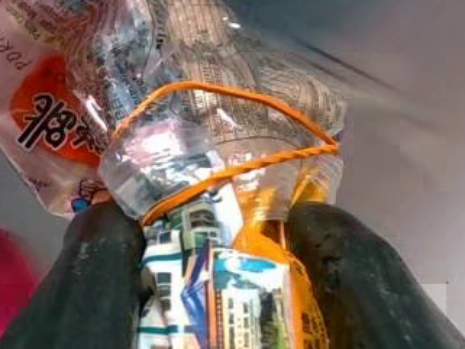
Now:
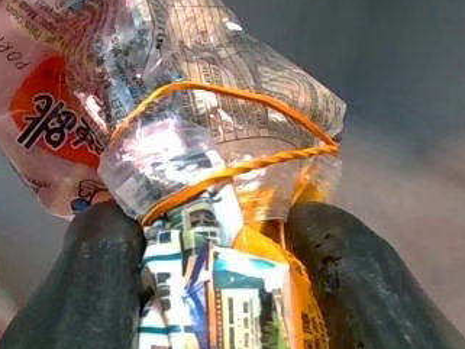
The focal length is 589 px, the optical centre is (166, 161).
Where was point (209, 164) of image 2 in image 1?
moved
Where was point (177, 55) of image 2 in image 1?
moved
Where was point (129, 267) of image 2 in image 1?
on the gripper
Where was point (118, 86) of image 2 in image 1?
moved
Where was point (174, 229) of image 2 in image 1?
moved
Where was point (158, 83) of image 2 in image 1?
moved
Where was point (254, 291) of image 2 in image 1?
moved
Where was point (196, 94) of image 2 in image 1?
moved
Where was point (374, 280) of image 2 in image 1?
on the gripper
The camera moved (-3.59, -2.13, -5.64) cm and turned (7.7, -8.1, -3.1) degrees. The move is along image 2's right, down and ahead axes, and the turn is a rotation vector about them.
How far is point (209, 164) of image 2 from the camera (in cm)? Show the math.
Same point in image 1: it moved, so can't triangulate
Estimated depth ~ 8.4 cm
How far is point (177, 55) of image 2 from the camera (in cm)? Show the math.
Same point in image 1: it moved, so can't triangulate
Estimated depth ~ 9.7 cm
